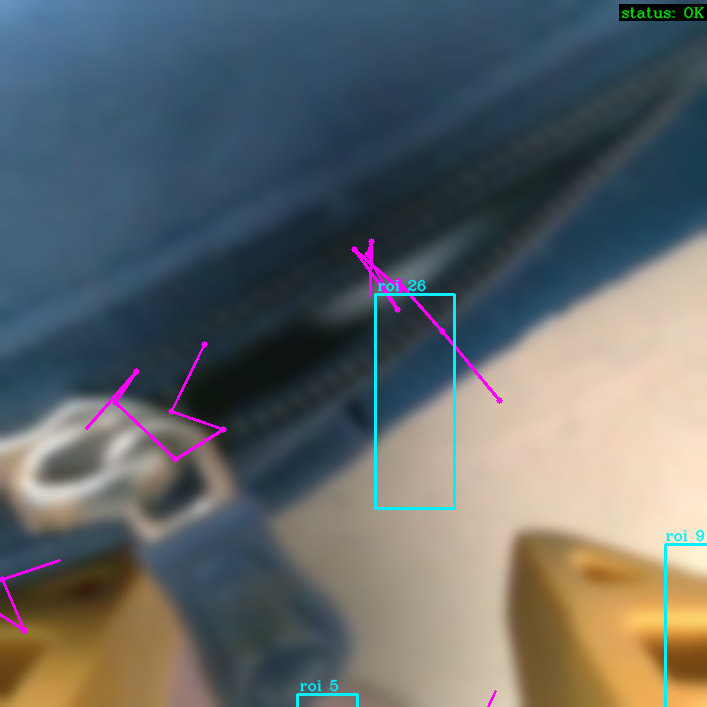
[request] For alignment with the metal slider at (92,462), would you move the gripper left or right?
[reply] Left
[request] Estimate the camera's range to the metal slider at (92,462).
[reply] Approx. 2.5 inches
